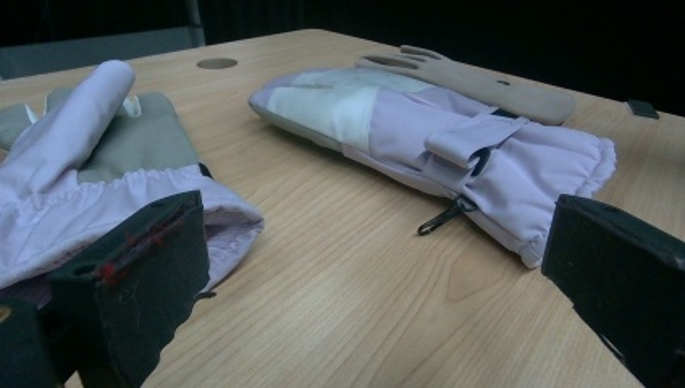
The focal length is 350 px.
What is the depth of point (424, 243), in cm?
18.9
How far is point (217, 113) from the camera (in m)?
0.32
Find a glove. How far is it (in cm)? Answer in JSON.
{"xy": [545, 105], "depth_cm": 33.1}
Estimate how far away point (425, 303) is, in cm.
15.7
